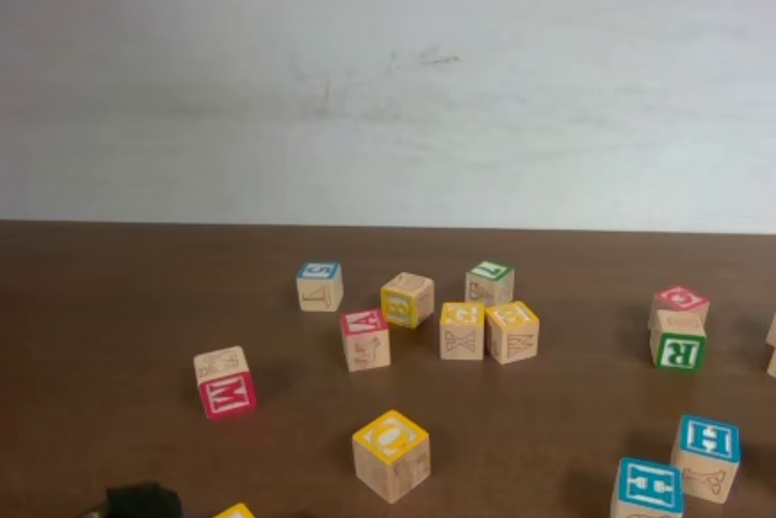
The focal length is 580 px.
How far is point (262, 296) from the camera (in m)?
0.50
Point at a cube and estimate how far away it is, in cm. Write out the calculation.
Pixel: (646, 509)
Endpoints: (613, 499), (683, 513)
Size in the image = sqrt((683 - 613)**2 + (513 - 499)**2) = 71 px
Real size ~ 3.2 cm
Distance = focal length * real size / size in the image = 580 * 3.2 / 71 = 26.1 cm
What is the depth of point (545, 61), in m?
0.54
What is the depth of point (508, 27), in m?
0.53
